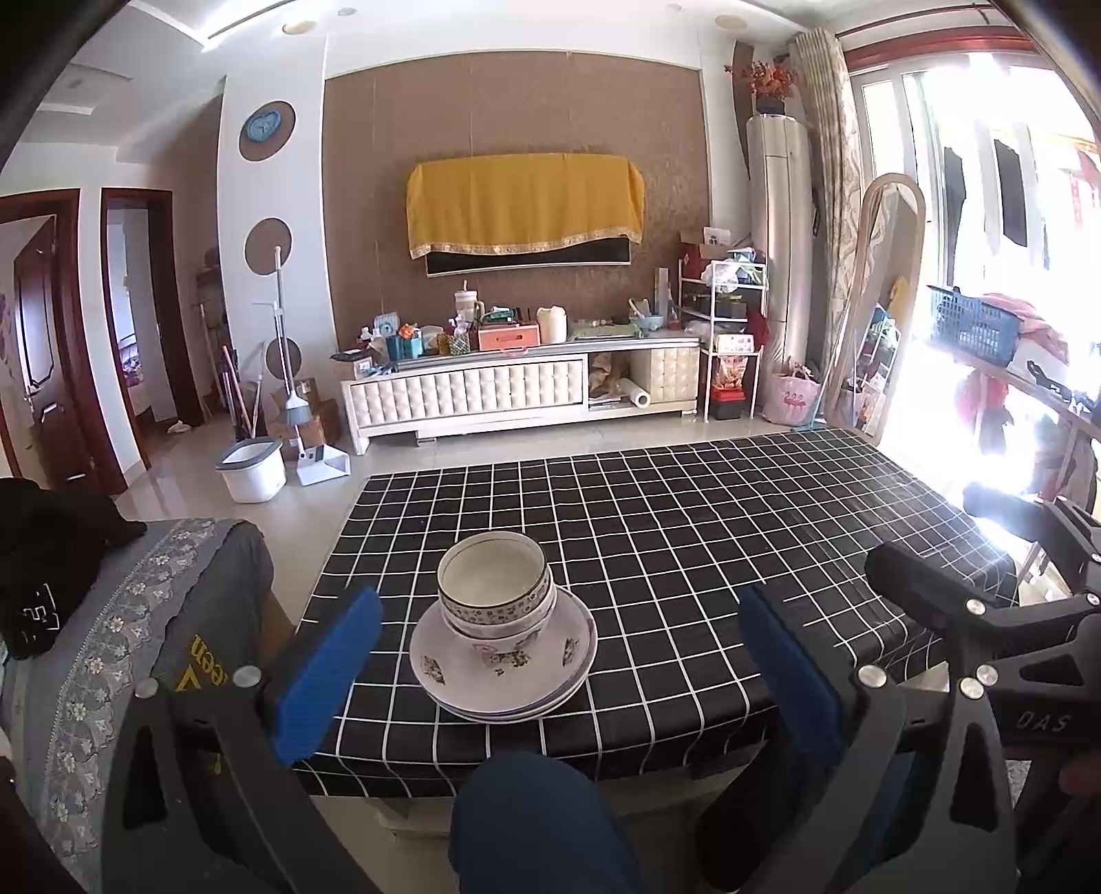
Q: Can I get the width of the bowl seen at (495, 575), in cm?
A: 9.4 centimeters
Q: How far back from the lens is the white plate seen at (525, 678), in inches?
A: 14.0 inches
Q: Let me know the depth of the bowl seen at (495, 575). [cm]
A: 34.1 centimeters
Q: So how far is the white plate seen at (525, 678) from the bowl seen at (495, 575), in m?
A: 0.110 meters
